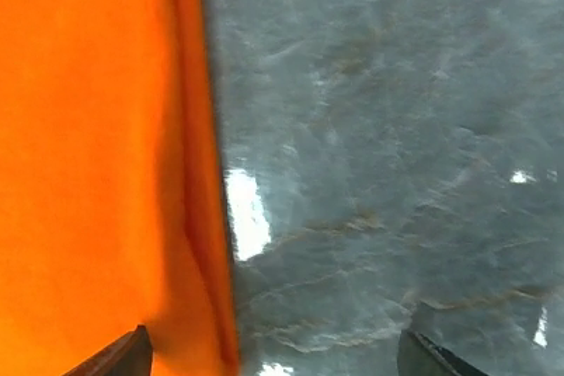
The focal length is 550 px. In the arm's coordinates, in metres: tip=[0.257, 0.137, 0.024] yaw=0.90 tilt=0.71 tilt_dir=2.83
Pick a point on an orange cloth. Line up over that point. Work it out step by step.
Orange cloth: pixel (28, 211)
Where the gripper would land: (287, 329)
Gap right in the image: about -0.069 m
Gap up in the image: about 0.035 m
Image right, in the arm's axes = (cos(yaw), sin(yaw)) = (cos(0.90), sin(0.90)) = (0.622, 0.783)
Image up, in the arm's axes = (-sin(yaw), cos(yaw)) = (-0.783, 0.622)
Move = gap right * image right + gap up * image up = -0.069 * (0.622, 0.783) + 0.035 * (-0.783, 0.622) = (-0.070, -0.032) m
Target = tip + move = (0.257, 0.137) + (-0.070, -0.032) = (0.187, 0.105) m
Distance to move = sqrt((-0.070)^2 + (-0.032)^2) = 0.077 m
Lined up before moving (within 0.02 m)? 0.077 >= 0.02, so no
